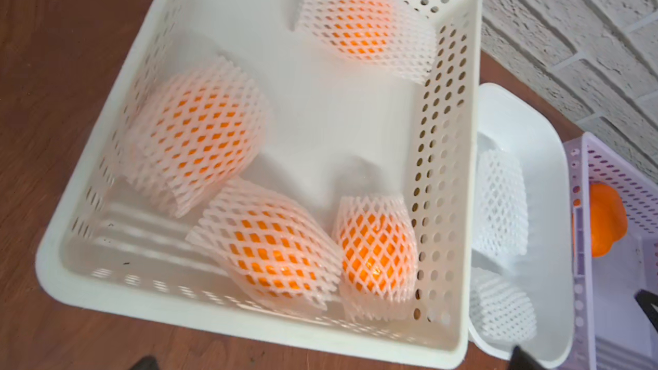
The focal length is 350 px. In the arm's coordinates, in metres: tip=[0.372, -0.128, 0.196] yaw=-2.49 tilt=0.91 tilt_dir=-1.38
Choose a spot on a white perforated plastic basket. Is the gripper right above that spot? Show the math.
White perforated plastic basket: pixel (254, 325)
Spot straight below the gripper: (238, 330)
Offset right in the image ≈ 0.008 m
Offset up in the image ≈ 0.002 m
Image right, in the arm's axes = (cos(yaw), sin(yaw)) = (cos(-2.49), sin(-2.49)) = (-0.795, -0.606)
Image up, in the arm's axes = (-sin(yaw), cos(yaw)) = (0.606, -0.795)
Move = offset right × image right + offset up × image up = 0.008 × (-0.795, -0.606) + 0.002 × (0.606, -0.795) = (-0.005, -0.006) m
Target = tip + move = (0.372, -0.128) + (-0.005, -0.006) = (0.367, -0.134) m
Length of the move = √((-0.005)² + (-0.006)²) = 0.008 m
Lined up (within 0.02 m)? 0.008 < 0.02, so yes
